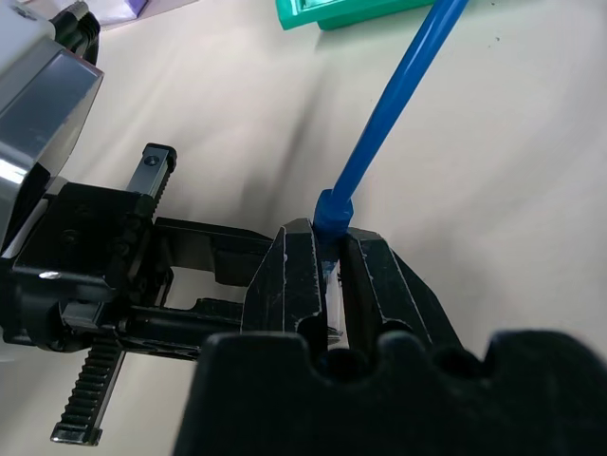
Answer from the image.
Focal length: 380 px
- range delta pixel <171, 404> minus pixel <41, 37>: 3in
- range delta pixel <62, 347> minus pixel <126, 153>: -5in
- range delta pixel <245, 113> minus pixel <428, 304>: 5in
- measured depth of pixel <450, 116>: 6in
